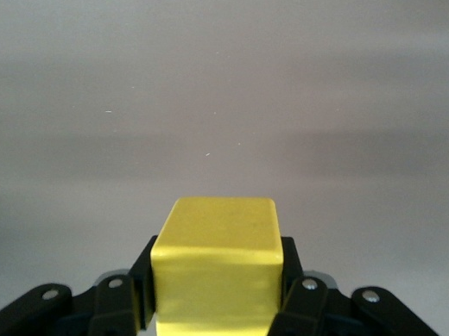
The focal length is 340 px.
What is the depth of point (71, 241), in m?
0.452
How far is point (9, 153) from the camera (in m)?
0.404
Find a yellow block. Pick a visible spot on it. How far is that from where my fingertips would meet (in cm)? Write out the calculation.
Where the fingertips would meet: at (224, 255), depth ≈ 16.4 cm
Yellow block: at (216, 255), depth ≈ 12.3 cm
Forward = object depth − fingertip depth = 12.3 − 16.4 = -4.1 cm
Right of the fingertips ≈ 0.0 cm
Down from the fingertips ≈ -1.5 cm
Distance = √(forward² + right² + down²) = √((-4.1)² + 0.0² + (-1.5)²) = 4.4 cm
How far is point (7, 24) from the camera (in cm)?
34.8
